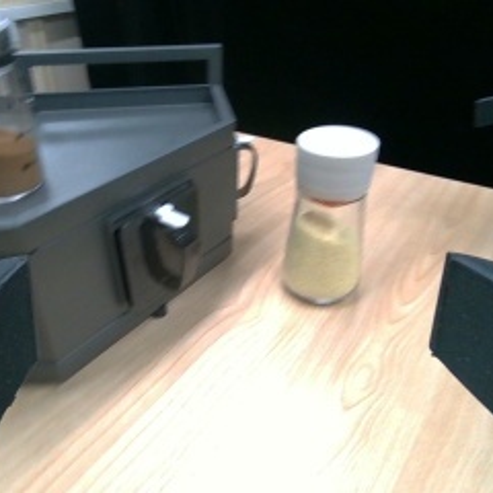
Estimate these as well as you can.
**Please estimate the real-world length of the white-lidded jar at (335, 148), taking its longest visible dimension. Report lengths in cm.**
16

**Edge to edge, how wide is the white-lidded jar at (335, 148)? Report lengths in cm.**
6

